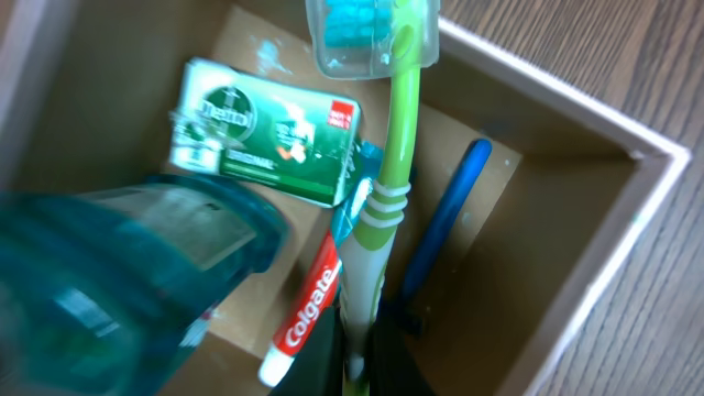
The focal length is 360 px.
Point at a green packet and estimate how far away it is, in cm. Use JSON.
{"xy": [264, 132], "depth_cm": 17.2}
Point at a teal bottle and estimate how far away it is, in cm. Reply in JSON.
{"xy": [120, 274], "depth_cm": 9.1}
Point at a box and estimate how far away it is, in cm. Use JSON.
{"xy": [550, 94], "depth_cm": 9.8}
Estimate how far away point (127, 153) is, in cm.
16.5
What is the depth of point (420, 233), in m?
0.204
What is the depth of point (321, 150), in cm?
17.4
